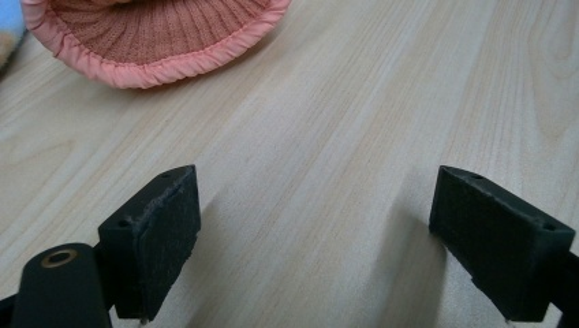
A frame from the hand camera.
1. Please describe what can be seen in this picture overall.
The view looks down at a pale surface with a wood-grain pattern. A pink ribbed fabric item with a gathered edge lies near the top left, and a bit of something blue and beige shows at the far left edge. Two dark gripper fingers reach in from the lower left and lower right.
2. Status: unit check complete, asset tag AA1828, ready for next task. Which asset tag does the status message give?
AA1828
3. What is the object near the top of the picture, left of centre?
A pink ribbed fabric item
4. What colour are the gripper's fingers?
The gripper's fingers are black.
5. Kindly provide the distance between the spot at (488, 28) and the coral cuff located at (157, 41). Measure in mm.
161
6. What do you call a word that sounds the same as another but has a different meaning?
A homophone
